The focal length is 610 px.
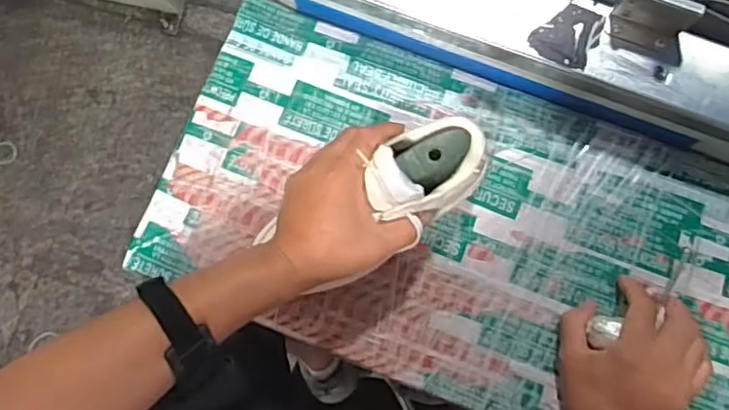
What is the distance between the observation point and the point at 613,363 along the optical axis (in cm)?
54.8

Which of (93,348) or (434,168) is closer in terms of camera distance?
(93,348)

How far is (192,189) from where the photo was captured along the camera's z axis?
64.2 cm

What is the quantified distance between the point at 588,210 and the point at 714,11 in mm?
240

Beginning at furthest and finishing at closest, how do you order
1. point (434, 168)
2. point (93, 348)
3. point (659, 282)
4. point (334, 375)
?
point (334, 375) > point (659, 282) > point (434, 168) > point (93, 348)

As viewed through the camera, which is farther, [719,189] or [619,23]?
[719,189]

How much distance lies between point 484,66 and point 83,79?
1118 mm

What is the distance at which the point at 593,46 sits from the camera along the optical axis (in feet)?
1.821

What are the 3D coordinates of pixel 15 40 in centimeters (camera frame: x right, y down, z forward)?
(-80.8, -38.6, 140.2)

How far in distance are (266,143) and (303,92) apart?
6.7 centimetres

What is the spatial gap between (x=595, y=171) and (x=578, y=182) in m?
0.021

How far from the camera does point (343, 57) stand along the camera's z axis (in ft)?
2.116

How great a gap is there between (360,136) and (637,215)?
0.304 meters

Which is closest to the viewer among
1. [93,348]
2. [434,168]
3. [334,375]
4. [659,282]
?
[93,348]

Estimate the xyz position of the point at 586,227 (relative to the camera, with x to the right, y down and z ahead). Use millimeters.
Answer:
(225, 21, 616)

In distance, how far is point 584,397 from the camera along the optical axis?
0.570 meters

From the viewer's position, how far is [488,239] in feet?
2.035

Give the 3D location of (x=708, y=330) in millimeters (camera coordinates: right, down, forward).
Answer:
(333, 119, 597)

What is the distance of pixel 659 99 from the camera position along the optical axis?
55.7 centimetres

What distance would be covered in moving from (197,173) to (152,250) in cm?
8.8

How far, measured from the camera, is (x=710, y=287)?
1.984 ft

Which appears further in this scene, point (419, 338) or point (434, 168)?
point (419, 338)

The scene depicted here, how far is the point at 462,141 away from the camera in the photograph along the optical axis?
53.3cm
